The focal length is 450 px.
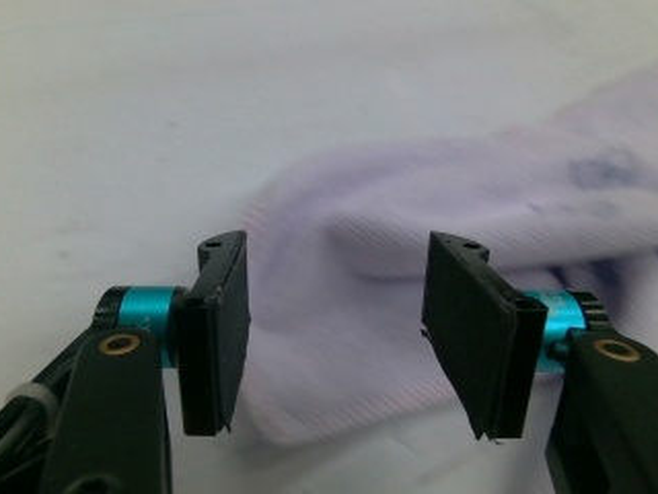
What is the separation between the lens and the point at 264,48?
19.9 centimetres

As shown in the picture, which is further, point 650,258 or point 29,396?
point 650,258

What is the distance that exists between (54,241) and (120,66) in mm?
83

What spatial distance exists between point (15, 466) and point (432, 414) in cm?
10.6

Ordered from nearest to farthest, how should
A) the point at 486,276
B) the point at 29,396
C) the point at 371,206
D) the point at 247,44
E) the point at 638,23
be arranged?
the point at 29,396, the point at 486,276, the point at 371,206, the point at 247,44, the point at 638,23

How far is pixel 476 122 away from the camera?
0.205 meters

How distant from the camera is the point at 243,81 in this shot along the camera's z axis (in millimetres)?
185

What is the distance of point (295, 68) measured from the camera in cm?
19.6

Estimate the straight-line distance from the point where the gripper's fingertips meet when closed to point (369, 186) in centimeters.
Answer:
3.4

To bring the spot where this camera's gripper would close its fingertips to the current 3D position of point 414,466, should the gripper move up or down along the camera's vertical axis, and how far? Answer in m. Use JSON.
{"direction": "down", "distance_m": 0.051}

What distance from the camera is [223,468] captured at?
0.359 ft

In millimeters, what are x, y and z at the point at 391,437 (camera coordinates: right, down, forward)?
(17, 52, 124)

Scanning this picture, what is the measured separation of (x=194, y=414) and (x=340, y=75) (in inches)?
6.64

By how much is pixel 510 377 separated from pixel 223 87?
0.156 m

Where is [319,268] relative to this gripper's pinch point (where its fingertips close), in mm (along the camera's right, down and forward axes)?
(-4, -1, 14)

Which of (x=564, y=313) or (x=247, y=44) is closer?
(x=564, y=313)

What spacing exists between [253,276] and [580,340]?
3.28 inches

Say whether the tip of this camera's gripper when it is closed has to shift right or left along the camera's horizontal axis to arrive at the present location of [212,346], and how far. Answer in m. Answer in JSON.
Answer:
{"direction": "left", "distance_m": 0.019}

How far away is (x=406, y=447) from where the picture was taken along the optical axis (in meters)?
0.123

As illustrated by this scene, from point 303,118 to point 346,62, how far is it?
4.5 centimetres

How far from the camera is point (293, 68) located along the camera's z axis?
19.5cm

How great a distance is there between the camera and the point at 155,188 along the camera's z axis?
5.77 inches

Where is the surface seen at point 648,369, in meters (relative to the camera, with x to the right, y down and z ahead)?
(0.045, 0.017, 0.066)

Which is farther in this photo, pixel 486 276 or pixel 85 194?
pixel 85 194

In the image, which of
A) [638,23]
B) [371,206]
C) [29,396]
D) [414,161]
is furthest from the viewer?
[638,23]

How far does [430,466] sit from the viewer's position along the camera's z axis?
4.83 inches

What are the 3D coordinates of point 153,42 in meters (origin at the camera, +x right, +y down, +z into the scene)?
(-0.075, -0.087, 0.184)
